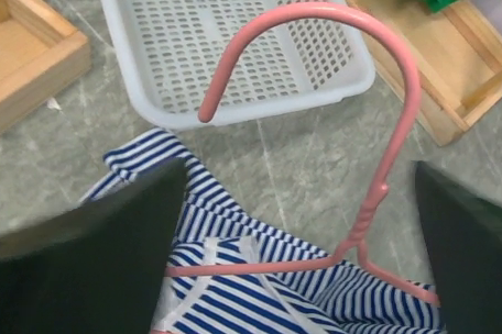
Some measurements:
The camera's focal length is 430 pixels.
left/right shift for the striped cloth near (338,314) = 25 mm right
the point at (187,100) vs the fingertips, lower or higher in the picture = higher
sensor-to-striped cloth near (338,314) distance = 385 mm
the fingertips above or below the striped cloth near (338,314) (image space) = above
